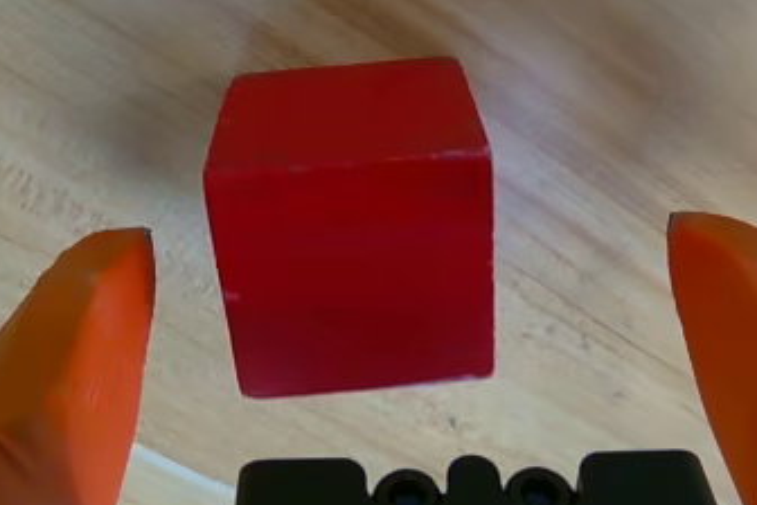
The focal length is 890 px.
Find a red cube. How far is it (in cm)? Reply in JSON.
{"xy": [350, 219], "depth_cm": 12.3}
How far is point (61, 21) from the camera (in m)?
0.151
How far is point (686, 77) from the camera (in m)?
0.159
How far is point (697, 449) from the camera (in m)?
0.200
